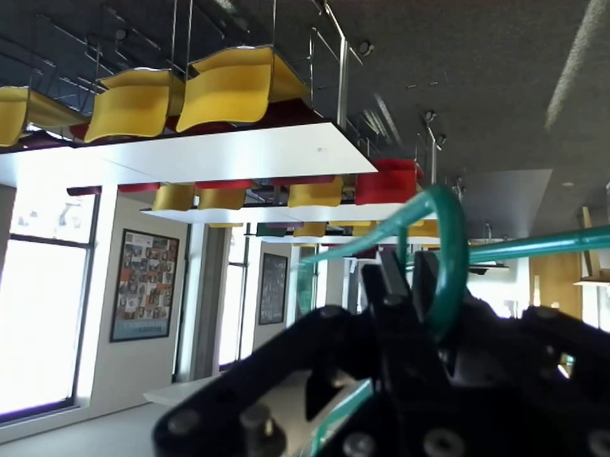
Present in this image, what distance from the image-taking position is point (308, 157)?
2317 millimetres

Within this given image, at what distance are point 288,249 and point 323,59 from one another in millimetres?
5995

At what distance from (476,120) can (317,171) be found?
167.5 cm

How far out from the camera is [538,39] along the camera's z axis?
2336mm

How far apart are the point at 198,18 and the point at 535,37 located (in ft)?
6.05

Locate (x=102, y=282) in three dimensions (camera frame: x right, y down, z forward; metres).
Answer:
(-2.166, 0.584, 4.761)

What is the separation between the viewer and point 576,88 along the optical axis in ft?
9.33

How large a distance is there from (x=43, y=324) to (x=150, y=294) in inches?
46.86

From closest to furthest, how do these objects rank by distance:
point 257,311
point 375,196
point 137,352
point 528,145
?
point 375,196
point 528,145
point 137,352
point 257,311

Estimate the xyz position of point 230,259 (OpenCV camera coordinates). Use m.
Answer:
(-1.198, 0.503, 7.141)

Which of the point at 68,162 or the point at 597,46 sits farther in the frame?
the point at 68,162

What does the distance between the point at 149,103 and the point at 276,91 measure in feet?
1.99

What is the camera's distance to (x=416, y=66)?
271.8cm

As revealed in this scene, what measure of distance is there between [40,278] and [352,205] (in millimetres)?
3200

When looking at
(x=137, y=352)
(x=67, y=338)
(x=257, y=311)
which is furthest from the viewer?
(x=257, y=311)

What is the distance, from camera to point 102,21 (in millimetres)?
2493

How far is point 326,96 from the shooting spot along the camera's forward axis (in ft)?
10.39

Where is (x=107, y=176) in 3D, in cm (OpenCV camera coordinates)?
(-138.3, -36.3, 310.5)

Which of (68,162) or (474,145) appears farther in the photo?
(474,145)

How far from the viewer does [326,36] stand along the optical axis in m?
2.45

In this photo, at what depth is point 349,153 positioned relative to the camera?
2189mm

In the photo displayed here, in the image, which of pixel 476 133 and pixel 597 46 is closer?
pixel 597 46

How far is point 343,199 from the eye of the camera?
362.4 cm
